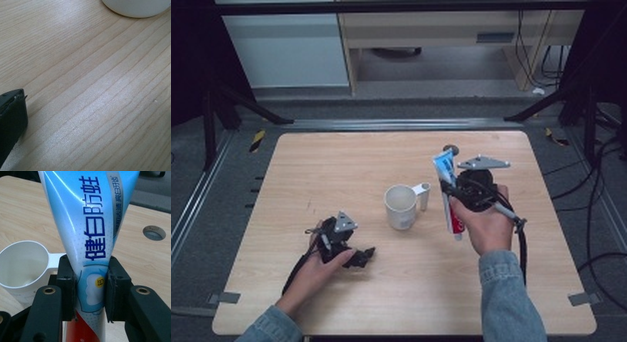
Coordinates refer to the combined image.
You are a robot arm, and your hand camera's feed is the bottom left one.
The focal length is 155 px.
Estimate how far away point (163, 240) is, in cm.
33.5
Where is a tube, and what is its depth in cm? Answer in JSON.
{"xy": [90, 242], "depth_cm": 7.9}
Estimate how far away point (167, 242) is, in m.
0.331
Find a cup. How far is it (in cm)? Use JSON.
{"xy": [20, 265], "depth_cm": 24.8}
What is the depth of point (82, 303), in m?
0.087
